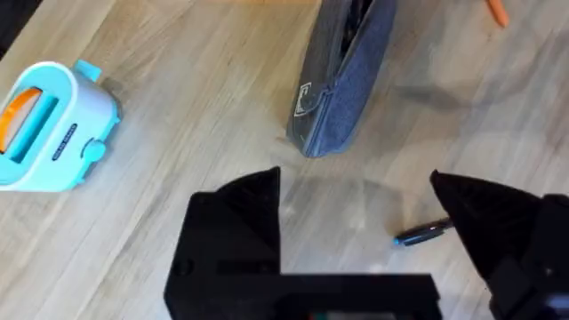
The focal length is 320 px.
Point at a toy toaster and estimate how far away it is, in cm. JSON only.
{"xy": [58, 110], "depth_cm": 31.6}
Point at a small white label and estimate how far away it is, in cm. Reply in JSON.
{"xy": [305, 88], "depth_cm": 35.3}
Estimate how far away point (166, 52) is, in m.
0.417
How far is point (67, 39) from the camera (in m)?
0.426
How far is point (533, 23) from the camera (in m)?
0.406
